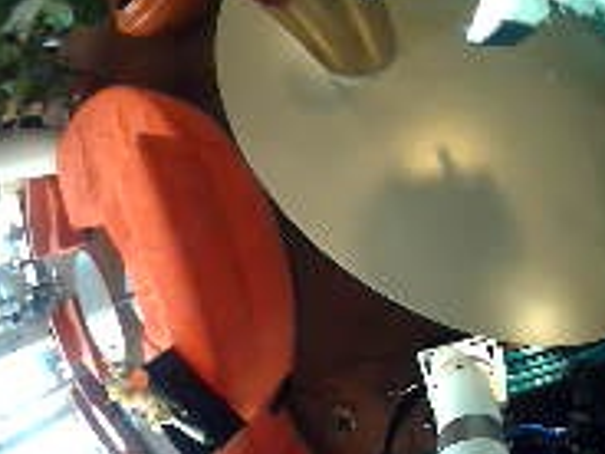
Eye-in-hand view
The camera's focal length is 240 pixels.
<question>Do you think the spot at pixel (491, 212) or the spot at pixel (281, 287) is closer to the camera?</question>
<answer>The spot at pixel (491, 212).</answer>
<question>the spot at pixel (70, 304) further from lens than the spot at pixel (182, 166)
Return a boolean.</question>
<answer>True</answer>
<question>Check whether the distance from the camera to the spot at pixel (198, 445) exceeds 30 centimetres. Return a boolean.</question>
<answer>True</answer>
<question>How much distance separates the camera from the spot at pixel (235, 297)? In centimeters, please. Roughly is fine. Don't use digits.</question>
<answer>Eighty centimetres.</answer>
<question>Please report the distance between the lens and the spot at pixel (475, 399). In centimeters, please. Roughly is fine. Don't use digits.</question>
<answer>Twenty-two centimetres.</answer>
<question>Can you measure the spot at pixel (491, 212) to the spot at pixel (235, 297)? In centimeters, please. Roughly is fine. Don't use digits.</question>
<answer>Seventy-six centimetres.</answer>
